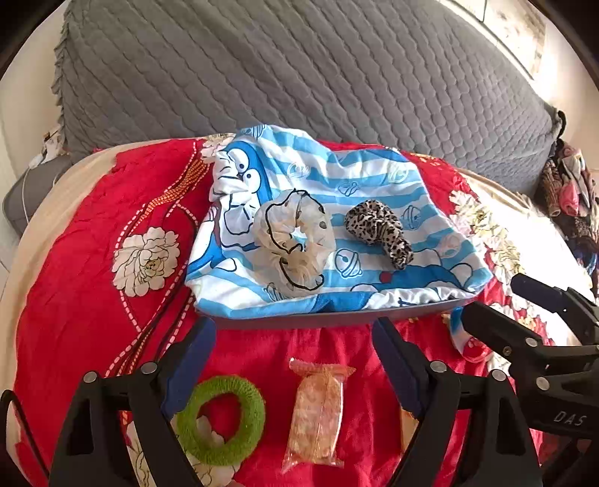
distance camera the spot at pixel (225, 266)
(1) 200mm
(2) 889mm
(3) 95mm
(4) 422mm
(1)
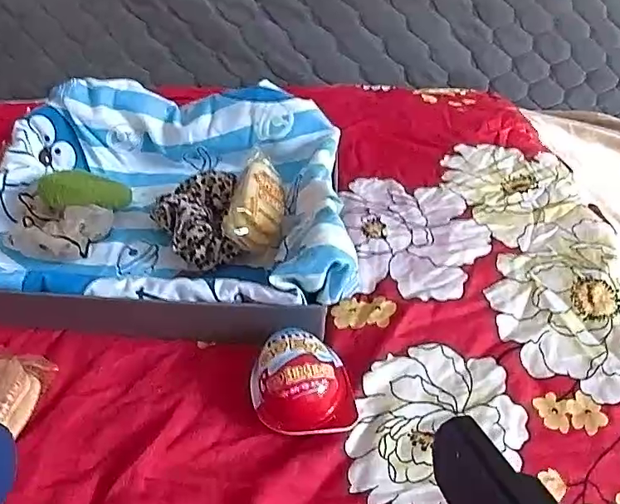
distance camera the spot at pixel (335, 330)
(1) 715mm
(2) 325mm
(2)
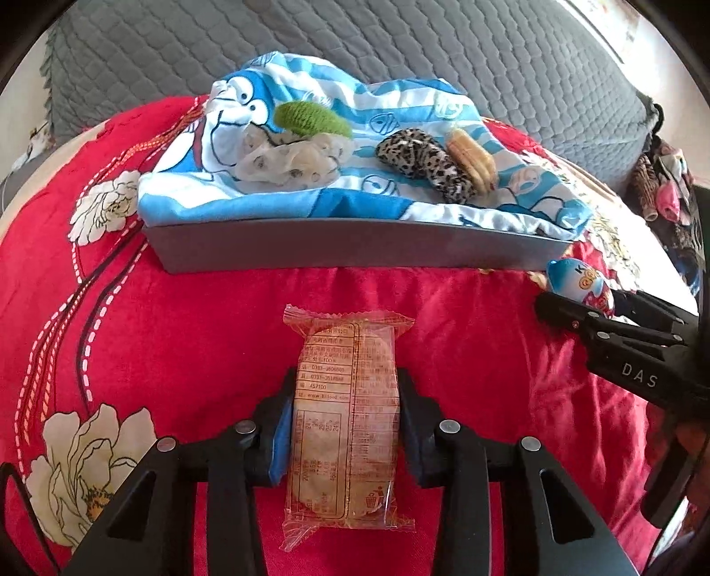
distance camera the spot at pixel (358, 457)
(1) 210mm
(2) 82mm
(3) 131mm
(2)
